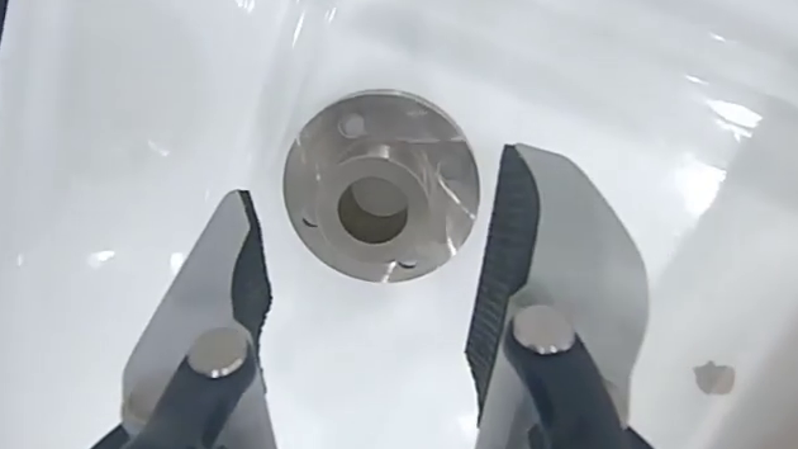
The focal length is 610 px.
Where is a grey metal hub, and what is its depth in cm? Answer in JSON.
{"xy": [384, 190], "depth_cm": 16.9}
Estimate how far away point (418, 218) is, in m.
0.17
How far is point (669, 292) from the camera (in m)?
0.18
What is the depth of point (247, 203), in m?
0.12
